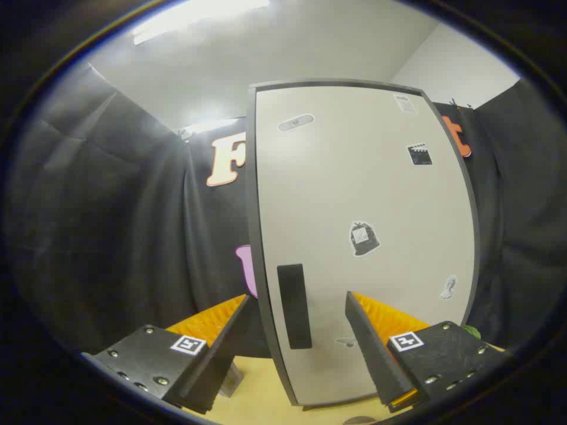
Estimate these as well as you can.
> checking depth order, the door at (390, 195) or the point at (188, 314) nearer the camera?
Between the door at (390, 195) and the point at (188, 314), the one more in the foreground is the door at (390, 195).
